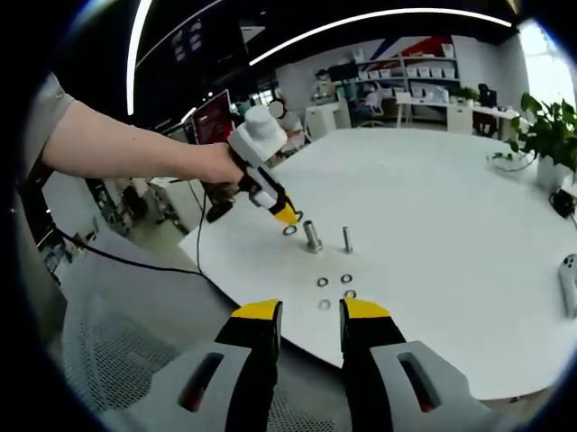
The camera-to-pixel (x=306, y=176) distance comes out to 68.3 centimeters.
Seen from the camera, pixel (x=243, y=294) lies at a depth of 33.0 centimeters.
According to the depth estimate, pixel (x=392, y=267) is 29.3 centimeters from the camera.
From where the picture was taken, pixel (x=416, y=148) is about 67.3 centimeters away.
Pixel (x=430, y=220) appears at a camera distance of 34.8 centimeters.
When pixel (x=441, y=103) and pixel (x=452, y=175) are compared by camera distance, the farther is pixel (x=441, y=103).
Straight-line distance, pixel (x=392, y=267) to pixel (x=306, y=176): 47.4 centimeters.
